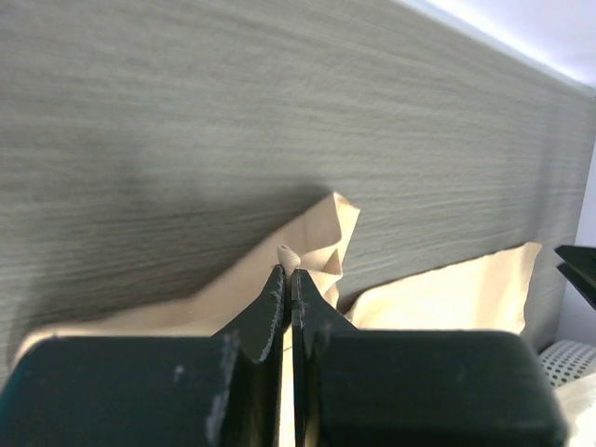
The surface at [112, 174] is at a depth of 17.6 cm.
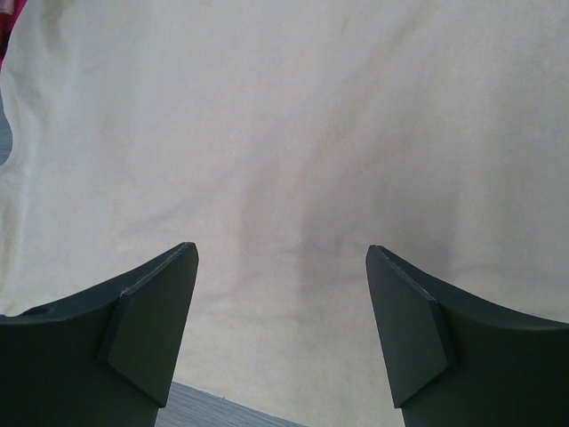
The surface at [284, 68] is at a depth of 25.7 cm.
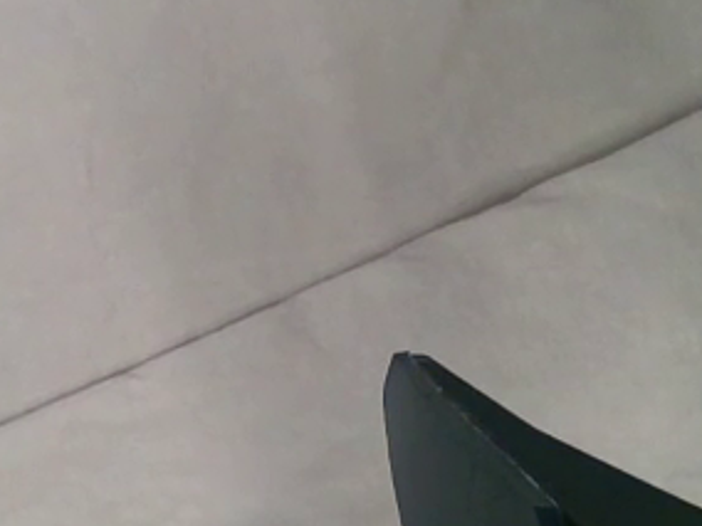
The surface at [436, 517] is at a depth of 12.2 cm.
